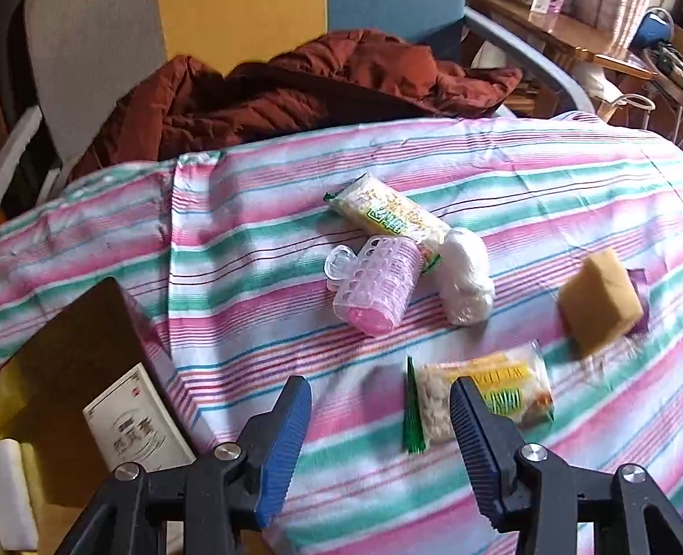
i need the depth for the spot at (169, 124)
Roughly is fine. Around 415 millimetres
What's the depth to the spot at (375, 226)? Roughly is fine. Around 271 millimetres
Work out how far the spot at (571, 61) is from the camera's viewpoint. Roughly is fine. Around 640 millimetres
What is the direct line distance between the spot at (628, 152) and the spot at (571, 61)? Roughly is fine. Around 466 millimetres
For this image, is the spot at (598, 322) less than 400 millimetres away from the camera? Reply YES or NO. YES
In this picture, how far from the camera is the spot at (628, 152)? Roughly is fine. Around 389 millimetres
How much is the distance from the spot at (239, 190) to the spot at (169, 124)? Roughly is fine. Around 224 millimetres
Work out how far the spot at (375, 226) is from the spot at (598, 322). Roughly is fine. Around 189 millimetres
